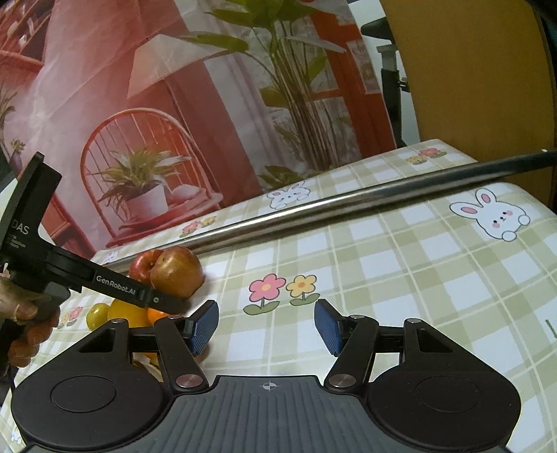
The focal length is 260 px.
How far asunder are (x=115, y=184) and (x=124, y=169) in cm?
6.3

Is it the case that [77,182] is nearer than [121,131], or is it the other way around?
[121,131]

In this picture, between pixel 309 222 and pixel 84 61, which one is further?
pixel 84 61

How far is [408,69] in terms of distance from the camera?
1.190ft

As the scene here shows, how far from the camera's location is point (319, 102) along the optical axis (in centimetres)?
55.2

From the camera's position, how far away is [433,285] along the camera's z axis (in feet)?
0.609

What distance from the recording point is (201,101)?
55.8cm

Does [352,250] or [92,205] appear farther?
[92,205]

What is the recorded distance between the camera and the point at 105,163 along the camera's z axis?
25.10 inches

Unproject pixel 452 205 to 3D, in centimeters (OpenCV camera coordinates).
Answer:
(21.5, -4.8, 24.8)

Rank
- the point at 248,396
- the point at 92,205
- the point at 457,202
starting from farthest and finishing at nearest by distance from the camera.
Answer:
1. the point at 92,205
2. the point at 457,202
3. the point at 248,396

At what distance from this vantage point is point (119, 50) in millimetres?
451

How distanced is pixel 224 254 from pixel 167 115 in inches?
17.65

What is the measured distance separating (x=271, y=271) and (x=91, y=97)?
704mm

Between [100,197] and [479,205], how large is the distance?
918 mm

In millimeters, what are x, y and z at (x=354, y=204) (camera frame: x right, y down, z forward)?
(104, -50, 300)

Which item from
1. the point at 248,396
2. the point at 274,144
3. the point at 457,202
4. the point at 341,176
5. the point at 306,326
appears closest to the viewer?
the point at 248,396

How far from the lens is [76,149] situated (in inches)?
23.71

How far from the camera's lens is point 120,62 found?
1.552 ft

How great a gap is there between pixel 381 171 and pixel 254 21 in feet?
1.504

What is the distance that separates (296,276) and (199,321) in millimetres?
174

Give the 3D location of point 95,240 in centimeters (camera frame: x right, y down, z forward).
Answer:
(-61.9, -2.0, 79.6)

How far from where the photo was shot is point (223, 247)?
14.72 inches
